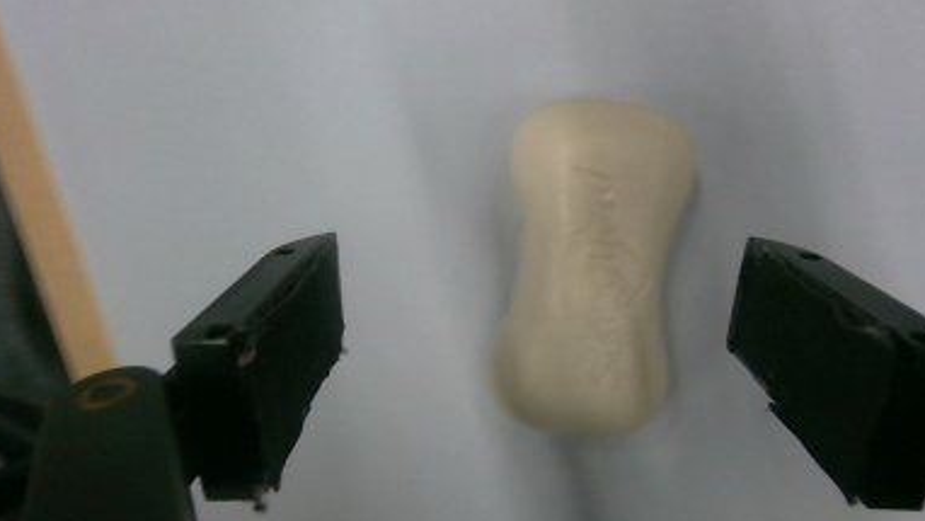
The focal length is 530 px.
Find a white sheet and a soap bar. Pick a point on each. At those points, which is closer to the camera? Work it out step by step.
White sheet: pixel (335, 71), depth ~ 16.7 cm
Soap bar: pixel (599, 267), depth ~ 13.8 cm
Comparison: 13.8 < 16.7
Closer to the camera: soap bar
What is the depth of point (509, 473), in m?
0.18
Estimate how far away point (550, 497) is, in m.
0.18
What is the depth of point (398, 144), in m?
0.17
